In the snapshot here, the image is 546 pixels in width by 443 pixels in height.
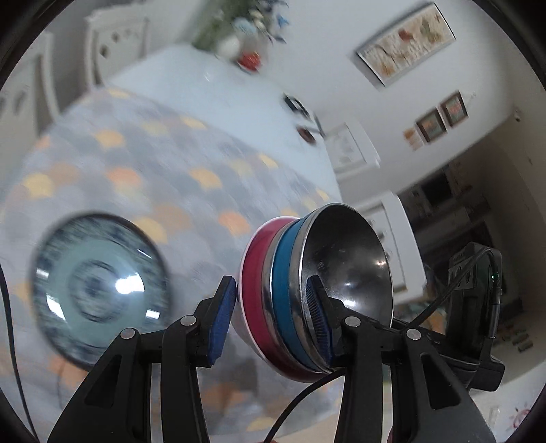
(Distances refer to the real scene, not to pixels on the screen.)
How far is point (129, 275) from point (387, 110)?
54.05 inches

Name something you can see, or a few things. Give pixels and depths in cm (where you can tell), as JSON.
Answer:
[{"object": "table", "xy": [218, 85], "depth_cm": 53.8}, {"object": "blue-grey patterned plate", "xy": [99, 284], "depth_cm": 16.2}, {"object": "blurred flower arrangement", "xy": [238, 27]}]

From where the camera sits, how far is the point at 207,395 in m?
0.184

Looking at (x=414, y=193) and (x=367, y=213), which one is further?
(x=414, y=193)

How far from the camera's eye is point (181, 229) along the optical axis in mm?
273

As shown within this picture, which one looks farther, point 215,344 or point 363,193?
point 363,193

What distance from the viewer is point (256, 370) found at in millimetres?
239

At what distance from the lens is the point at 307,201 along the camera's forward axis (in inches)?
19.73

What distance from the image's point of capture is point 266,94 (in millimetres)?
733

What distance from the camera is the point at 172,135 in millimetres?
330

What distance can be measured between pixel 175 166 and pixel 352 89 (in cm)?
104.5

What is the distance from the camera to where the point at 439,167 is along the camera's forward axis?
126.7 cm

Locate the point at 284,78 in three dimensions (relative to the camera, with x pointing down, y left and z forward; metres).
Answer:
(-0.751, -0.069, 0.857)

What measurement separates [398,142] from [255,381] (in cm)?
150.3

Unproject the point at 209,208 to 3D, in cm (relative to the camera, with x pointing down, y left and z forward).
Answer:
(-3.0, 9.6, 31.9)

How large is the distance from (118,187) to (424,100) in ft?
4.908

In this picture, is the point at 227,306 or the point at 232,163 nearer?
the point at 227,306

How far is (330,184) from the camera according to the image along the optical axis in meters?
0.674
